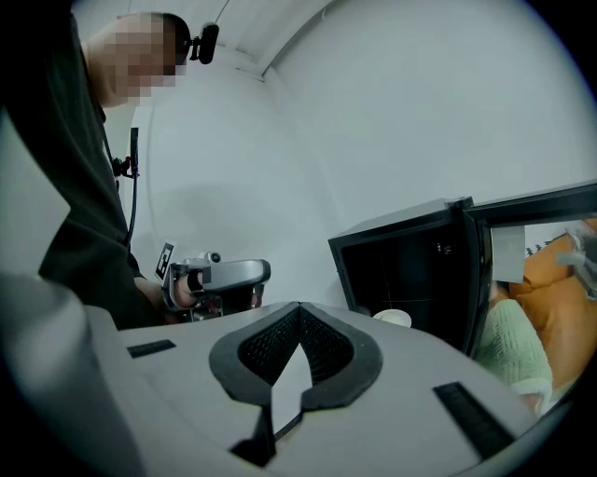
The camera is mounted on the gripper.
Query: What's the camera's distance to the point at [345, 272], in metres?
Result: about 0.428 metres
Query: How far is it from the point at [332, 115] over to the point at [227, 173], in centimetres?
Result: about 75.3 centimetres
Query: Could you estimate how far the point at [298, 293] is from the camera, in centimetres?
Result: about 71.3 centimetres
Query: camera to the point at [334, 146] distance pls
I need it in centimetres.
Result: about 80.4 centimetres
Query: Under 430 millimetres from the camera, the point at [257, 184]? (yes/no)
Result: no
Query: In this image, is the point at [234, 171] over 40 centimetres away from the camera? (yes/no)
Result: yes
